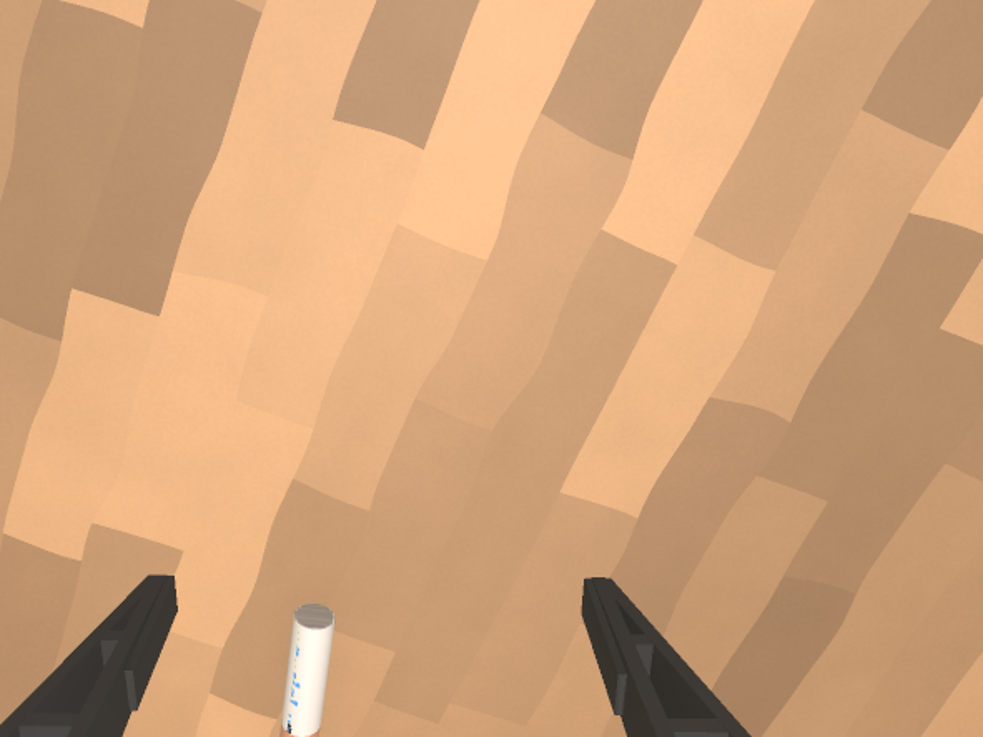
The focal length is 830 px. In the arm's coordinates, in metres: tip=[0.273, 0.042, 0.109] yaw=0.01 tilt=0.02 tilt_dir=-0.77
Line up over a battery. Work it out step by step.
Battery: pixel (306, 671)
Spot straight below the gripper: (380, 498)
Error right in the picture: about -0.019 m
Error up in the picture: about -0.043 m
Picture right, in the arm's axes = (cos(yaw), sin(yaw)) = (cos(0.01), sin(0.01)) = (1.000, 0.010)
Picture up, in the arm's axes = (-sin(yaw), cos(yaw)) = (-0.010, 1.000)
Move = error right * picture right + error up * picture up = -0.019 * (1.000, 0.010) + (-0.043) * (-0.010, 1.000) = (-0.019, -0.043) m
New position = tip + move = (0.273, 0.042) + (-0.019, -0.043) = (0.254, -0.001) m
Distance to move = sqrt((-0.019)^2 + (-0.043)^2) = 0.047 m
Lined up already (within 0.02 m)? 0.047 >= 0.02, so no
